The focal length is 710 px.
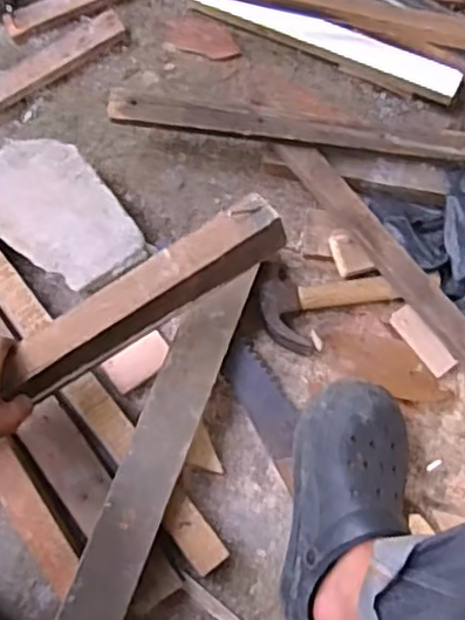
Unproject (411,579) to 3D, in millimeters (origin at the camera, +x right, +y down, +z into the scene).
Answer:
(161, 244, 632)

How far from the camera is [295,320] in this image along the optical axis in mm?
850

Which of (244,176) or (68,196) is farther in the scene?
(244,176)

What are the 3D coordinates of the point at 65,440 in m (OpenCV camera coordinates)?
(-0.187, 0.146, 0.781)

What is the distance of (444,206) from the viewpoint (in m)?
0.861

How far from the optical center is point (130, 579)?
0.667 m

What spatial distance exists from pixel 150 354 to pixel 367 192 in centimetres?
33.2

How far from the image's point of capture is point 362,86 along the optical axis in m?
0.942

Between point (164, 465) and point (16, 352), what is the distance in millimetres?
186

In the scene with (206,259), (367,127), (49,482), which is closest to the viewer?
(206,259)

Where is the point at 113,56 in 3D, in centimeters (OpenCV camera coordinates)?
(-15.7, -32.8, 94.5)

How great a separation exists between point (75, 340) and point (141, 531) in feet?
0.657

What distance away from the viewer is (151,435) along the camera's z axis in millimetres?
722

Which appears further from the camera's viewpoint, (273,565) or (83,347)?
(273,565)

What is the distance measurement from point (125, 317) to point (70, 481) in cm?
23.0

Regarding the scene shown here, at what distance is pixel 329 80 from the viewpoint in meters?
0.945

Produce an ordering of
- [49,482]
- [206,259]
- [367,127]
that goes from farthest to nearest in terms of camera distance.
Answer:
[367,127]
[49,482]
[206,259]

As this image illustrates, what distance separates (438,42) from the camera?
0.870 meters

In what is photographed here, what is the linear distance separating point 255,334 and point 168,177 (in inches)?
9.14

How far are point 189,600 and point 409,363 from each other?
374 mm

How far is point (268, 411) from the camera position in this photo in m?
0.806

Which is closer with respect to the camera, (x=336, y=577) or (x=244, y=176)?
(x=336, y=577)

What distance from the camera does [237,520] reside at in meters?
0.793
